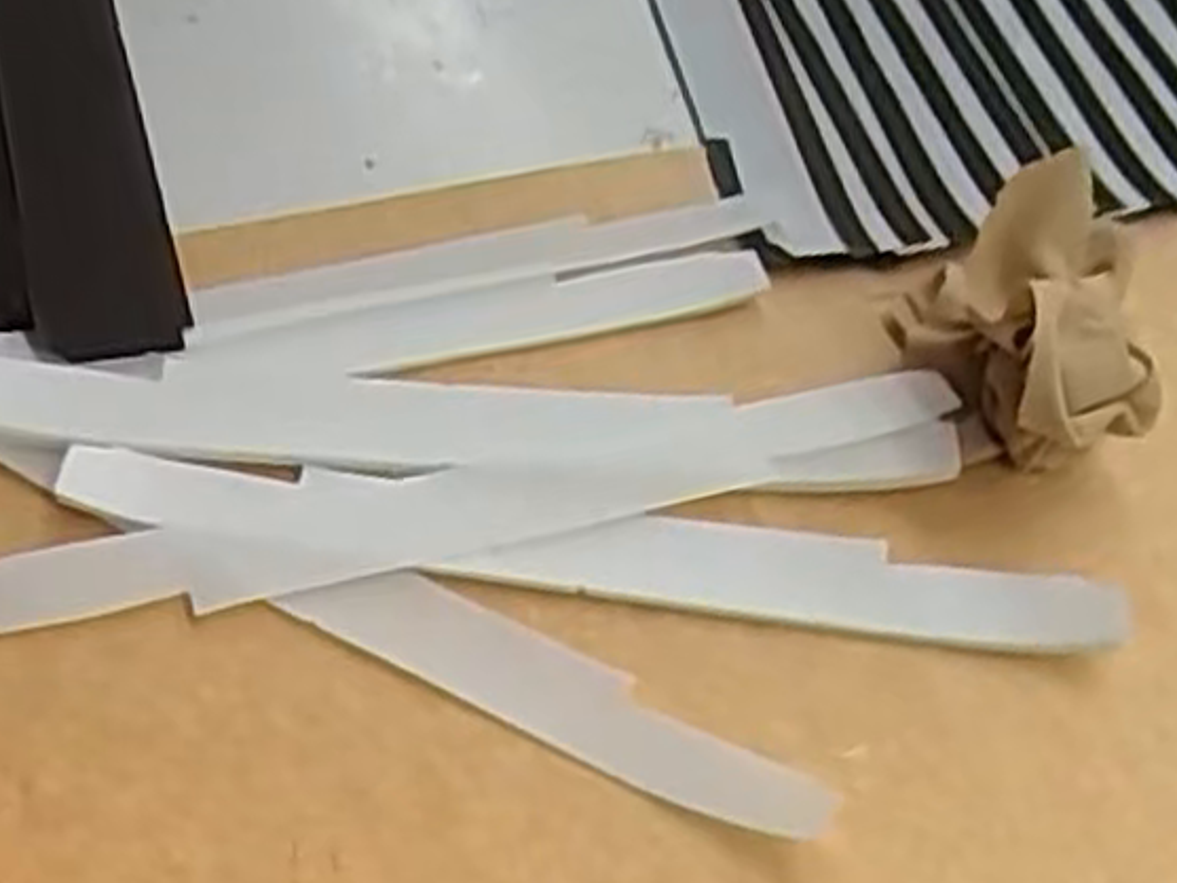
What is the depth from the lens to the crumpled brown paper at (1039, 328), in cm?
39.0
